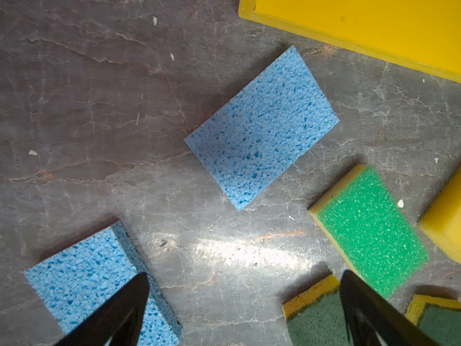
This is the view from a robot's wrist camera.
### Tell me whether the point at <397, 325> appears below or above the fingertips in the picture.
below

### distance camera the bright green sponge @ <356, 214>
approximately 18.2cm

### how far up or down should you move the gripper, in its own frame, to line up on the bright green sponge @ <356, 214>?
down 2.7cm

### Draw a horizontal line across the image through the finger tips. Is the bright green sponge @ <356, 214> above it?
yes

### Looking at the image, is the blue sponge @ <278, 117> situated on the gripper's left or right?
right

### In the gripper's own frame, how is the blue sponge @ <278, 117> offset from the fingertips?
right 3.0cm, then up 5.1cm, then forward 11.0cm

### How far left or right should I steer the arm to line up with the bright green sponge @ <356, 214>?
right 10.5cm

